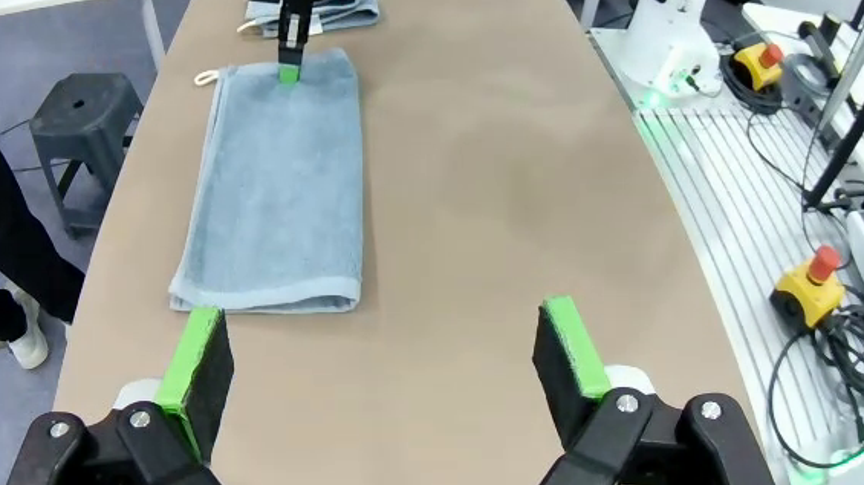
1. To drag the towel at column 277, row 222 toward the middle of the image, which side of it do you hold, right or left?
right
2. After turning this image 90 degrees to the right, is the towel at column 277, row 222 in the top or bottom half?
top
